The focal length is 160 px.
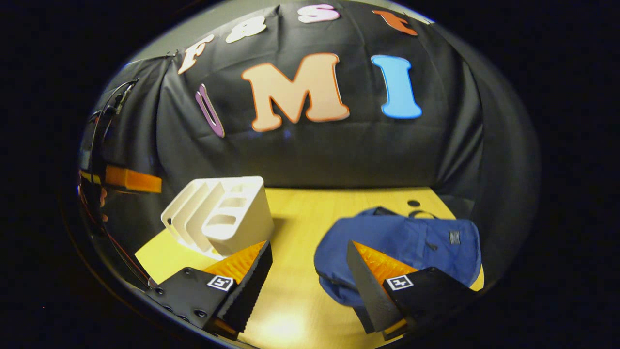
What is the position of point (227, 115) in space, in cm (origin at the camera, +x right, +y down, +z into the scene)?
(-35.8, -31.0, 55.5)

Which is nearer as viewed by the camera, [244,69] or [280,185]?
[244,69]

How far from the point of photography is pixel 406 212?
1.541ft

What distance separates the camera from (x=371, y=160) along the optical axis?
57.3 cm

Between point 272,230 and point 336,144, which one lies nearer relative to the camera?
point 272,230

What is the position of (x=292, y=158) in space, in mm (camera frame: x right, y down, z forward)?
(-72, -94, 624)

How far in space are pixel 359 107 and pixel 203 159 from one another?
2.490 ft

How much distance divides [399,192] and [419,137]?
0.911ft

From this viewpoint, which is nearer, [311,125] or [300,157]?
[311,125]

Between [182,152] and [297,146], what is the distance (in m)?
0.629

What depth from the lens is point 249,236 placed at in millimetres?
311

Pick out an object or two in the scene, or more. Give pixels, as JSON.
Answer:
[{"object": "blue schoolbag", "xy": [402, 247]}]

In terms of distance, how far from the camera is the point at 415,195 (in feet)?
1.824

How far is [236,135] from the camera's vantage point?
603mm

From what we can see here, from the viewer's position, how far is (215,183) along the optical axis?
17.90 inches

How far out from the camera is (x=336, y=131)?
0.542 metres

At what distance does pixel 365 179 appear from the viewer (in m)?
0.616

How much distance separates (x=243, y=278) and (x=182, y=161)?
87.6 centimetres
